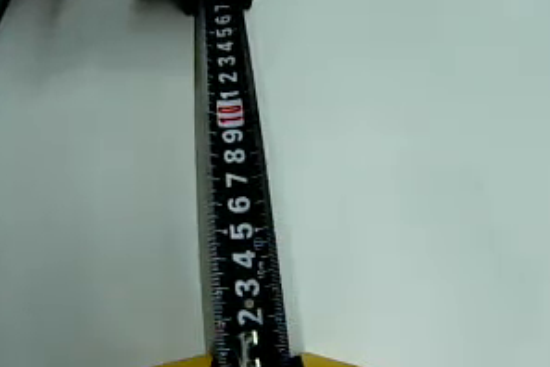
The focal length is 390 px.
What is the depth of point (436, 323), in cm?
13.1
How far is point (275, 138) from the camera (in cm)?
16.7
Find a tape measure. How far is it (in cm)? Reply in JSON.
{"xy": [249, 347], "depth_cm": 10.8}
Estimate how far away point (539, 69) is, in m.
0.188
